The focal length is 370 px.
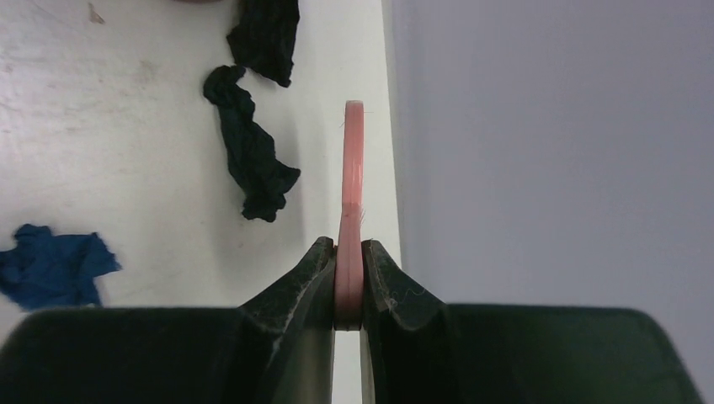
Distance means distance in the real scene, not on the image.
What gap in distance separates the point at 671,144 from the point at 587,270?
13.2 cm

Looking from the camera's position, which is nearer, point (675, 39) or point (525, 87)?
point (675, 39)

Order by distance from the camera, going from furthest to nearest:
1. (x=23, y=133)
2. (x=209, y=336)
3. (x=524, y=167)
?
(x=524, y=167) > (x=23, y=133) > (x=209, y=336)

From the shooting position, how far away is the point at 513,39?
0.348m

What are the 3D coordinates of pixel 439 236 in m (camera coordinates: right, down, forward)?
(0.106, 0.044, 0.459)

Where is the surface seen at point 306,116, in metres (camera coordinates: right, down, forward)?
(-0.044, -0.078, 0.337)

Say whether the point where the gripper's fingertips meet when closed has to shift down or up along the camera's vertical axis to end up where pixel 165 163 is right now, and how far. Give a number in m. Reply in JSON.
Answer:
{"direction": "up", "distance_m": 0.044}

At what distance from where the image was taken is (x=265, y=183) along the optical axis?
0.287 meters

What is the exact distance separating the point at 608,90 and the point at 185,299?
0.380m

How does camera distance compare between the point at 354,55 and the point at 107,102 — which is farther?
the point at 354,55

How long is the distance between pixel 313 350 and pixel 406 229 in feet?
1.368

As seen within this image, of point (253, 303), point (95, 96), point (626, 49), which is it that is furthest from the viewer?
point (626, 49)

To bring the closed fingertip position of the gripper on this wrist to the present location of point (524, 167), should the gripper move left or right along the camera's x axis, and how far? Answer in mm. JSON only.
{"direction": "right", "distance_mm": 176}

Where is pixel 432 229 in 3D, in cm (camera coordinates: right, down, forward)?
(9.9, 3.6, 46.5)

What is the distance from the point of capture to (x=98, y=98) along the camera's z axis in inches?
8.51

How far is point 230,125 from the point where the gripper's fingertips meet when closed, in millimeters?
165

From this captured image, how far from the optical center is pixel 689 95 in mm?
274

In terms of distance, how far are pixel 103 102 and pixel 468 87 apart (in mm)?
328

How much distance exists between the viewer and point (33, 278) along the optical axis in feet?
0.638

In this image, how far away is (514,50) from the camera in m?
0.349

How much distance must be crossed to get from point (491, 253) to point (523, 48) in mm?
218

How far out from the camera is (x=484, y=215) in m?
0.411

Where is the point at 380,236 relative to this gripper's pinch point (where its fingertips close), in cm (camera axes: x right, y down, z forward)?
(3.5, 2.4, 29.0)

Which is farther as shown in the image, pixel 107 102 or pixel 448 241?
pixel 448 241

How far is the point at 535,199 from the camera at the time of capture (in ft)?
1.213

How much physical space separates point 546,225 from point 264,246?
277 millimetres

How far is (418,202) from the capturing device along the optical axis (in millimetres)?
469
